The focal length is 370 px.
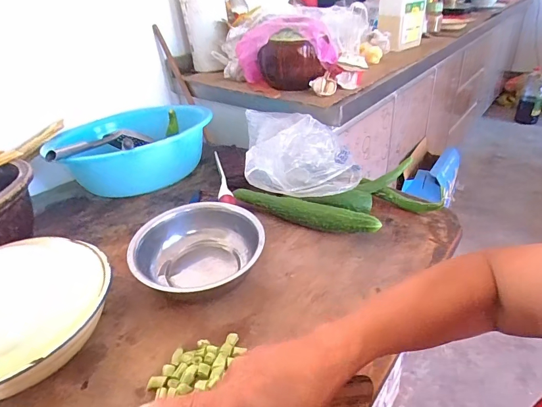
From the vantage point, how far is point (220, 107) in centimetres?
110.6

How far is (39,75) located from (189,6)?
812mm

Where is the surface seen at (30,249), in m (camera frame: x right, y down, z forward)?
(-0.340, 0.066, 0.547)

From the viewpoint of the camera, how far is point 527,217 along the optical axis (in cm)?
172.1

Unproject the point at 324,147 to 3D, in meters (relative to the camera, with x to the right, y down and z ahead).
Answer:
(0.117, -0.122, 0.803)

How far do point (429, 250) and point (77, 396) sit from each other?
0.55 metres

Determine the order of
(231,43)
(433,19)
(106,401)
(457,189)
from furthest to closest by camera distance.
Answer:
(457,189), (433,19), (231,43), (106,401)

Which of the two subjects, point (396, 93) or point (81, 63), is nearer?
point (396, 93)

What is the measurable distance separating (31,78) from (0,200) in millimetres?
1203

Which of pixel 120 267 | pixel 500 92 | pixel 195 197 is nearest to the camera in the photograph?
pixel 120 267

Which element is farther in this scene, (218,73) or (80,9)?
(80,9)

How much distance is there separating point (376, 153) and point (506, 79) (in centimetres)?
181.7

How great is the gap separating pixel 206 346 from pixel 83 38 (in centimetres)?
135.9

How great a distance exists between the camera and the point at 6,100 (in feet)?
5.16

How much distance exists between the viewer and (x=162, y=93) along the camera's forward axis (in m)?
1.28

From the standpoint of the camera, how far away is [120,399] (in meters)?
0.45

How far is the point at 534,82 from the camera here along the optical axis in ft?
7.54

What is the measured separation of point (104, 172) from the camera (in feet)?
2.58

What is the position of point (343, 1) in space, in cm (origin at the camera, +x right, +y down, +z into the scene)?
(26.9, -75.0, 137.7)

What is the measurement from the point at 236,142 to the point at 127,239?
1.886 feet

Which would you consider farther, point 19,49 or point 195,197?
point 19,49

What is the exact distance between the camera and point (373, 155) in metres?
1.21

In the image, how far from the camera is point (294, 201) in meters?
0.68
